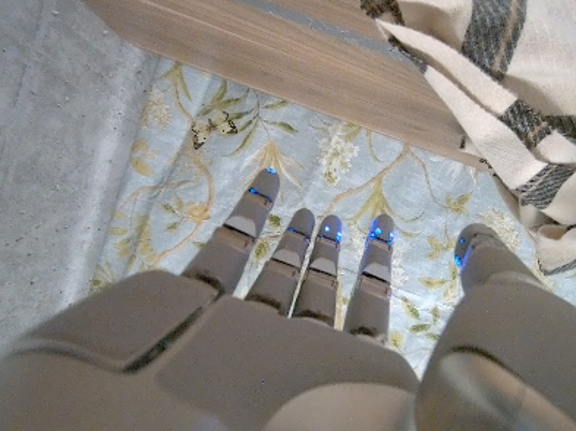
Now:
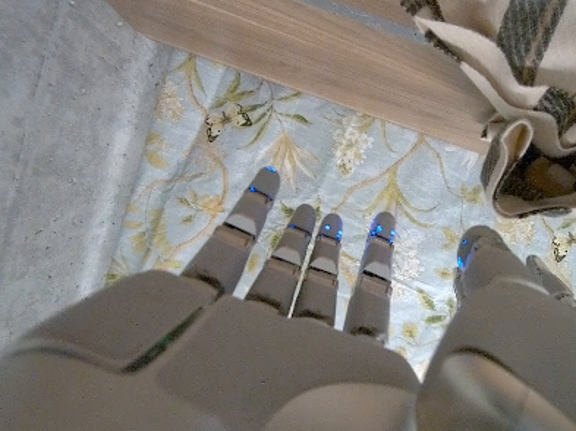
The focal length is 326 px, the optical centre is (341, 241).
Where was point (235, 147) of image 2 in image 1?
[220, 154]
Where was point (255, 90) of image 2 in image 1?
[241, 97]
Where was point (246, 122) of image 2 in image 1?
[232, 129]
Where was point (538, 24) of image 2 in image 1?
[500, 38]
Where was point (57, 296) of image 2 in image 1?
[40, 302]
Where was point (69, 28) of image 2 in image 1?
[52, 37]
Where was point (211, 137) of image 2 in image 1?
[197, 144]
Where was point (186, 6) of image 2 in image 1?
[169, 17]
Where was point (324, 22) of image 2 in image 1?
[302, 36]
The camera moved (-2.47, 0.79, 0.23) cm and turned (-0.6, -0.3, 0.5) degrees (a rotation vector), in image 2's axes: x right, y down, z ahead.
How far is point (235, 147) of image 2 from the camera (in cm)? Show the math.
Same point in image 1: (220, 154)
Lens distortion: small, but non-square pixels can throw off triangulation
Depth ≈ 58.7 cm
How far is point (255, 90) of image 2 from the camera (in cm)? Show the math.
Same point in image 1: (241, 97)
Lens distortion: small, but non-square pixels can throw off triangulation
Depth ≈ 58.4 cm
